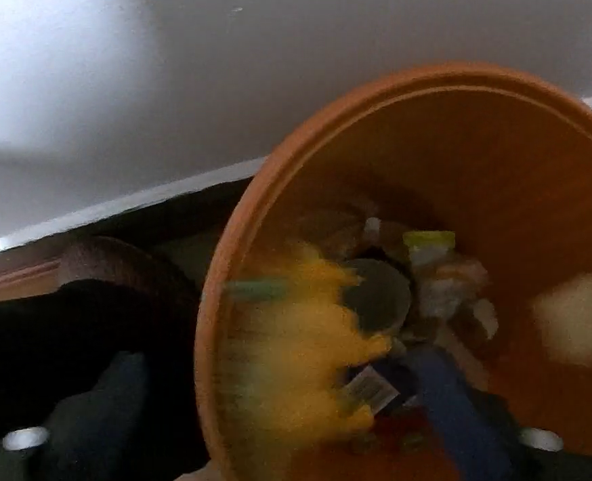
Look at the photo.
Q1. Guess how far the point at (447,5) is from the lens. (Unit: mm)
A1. I'd estimate 143 millimeters.

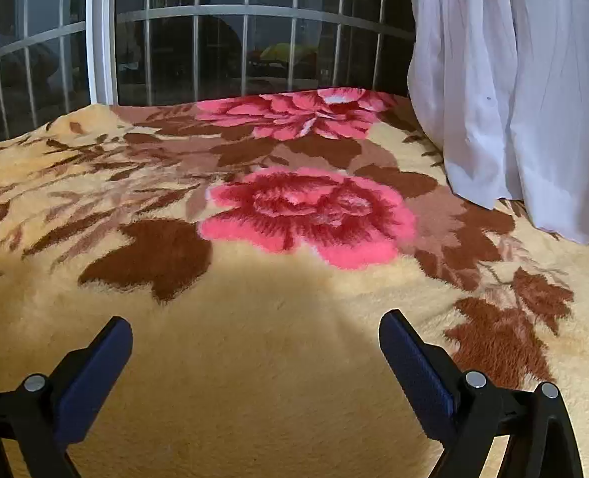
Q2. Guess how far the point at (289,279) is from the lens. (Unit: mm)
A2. I'd estimate 215 millimeters.

